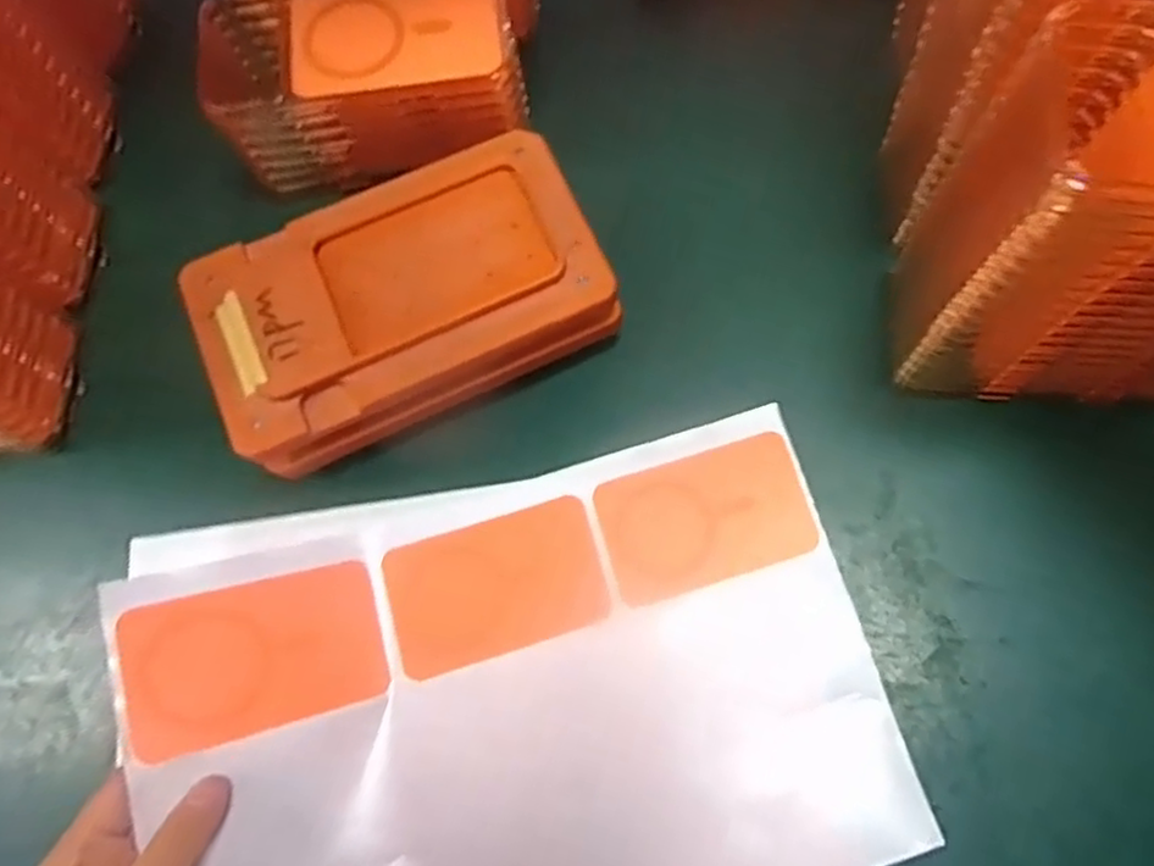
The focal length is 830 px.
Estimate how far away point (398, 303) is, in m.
0.406
